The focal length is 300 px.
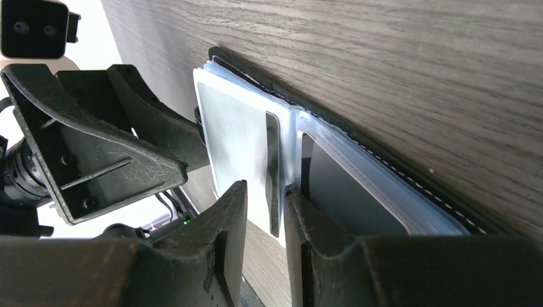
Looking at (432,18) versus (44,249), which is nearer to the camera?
(44,249)

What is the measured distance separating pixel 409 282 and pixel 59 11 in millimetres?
265

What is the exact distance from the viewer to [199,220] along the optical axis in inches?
3.71

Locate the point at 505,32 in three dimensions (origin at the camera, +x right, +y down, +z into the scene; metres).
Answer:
(0.044, -0.023, 0.056)

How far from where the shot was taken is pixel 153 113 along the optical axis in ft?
0.718

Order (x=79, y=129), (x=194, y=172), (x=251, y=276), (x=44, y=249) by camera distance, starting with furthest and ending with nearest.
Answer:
(x=194, y=172) → (x=251, y=276) → (x=79, y=129) → (x=44, y=249)

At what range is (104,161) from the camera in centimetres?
17.5

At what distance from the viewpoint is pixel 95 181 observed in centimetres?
18.1

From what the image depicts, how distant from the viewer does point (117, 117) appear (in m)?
0.223

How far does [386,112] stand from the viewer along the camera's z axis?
0.087m

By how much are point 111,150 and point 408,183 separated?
0.517 feet

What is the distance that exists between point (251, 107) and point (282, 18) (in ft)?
0.129

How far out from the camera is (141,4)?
0.261m

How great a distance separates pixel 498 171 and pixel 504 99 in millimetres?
17

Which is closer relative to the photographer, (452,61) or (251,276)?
(452,61)

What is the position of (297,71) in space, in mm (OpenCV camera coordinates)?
(10, -31, 114)

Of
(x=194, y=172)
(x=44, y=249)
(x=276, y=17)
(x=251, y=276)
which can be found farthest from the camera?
(x=194, y=172)

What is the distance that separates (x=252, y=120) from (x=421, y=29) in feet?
0.265

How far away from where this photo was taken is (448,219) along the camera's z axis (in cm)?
7.9

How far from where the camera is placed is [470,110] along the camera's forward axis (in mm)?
67

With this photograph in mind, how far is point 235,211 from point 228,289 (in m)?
0.029

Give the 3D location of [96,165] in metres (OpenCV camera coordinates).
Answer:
(-0.105, 0.007, 0.177)

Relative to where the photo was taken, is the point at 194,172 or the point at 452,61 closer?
the point at 452,61
